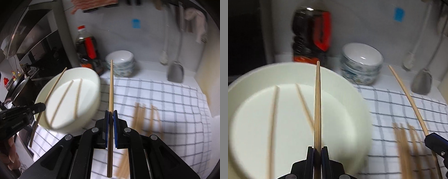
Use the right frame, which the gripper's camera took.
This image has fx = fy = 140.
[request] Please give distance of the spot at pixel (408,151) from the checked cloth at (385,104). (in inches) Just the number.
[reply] 5.6
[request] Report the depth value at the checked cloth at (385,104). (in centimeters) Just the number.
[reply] 37.3
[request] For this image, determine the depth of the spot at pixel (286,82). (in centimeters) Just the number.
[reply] 32.7
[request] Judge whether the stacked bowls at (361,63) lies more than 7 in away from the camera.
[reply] Yes.
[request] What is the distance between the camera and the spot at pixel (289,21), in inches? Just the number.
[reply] 14.4
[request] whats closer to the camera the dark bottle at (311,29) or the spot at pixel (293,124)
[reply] spot at pixel (293,124)
